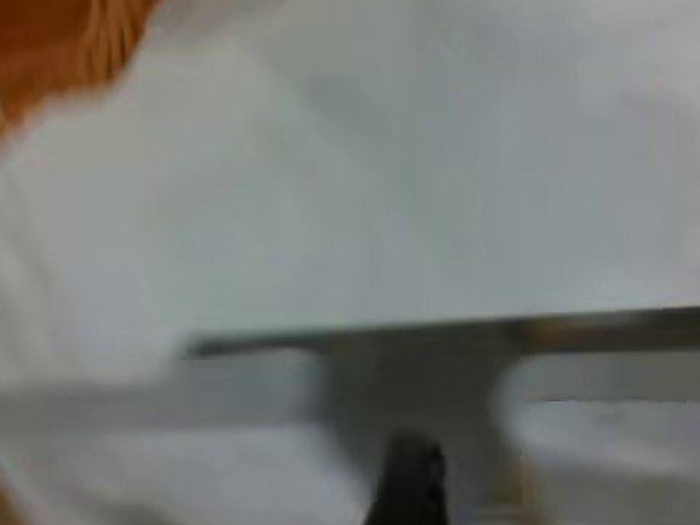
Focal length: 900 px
Measured from the camera, the farther of the point at column 394, row 472 and the point at column 440, row 142 is the point at column 440, row 142.
Measured from the camera, the farther of the point at column 462, row 314 and the point at column 537, row 75 is the point at column 462, row 314.
Measured from the camera, the farther of the point at column 422, row 122 and the point at column 592, row 60 is the point at column 422, row 122.
Measured from the camera, the point at column 575, row 203 is 31.5 cm away.
Straight-line distance, the point at column 422, row 122 to the point at column 440, row 142: 1.0 cm.
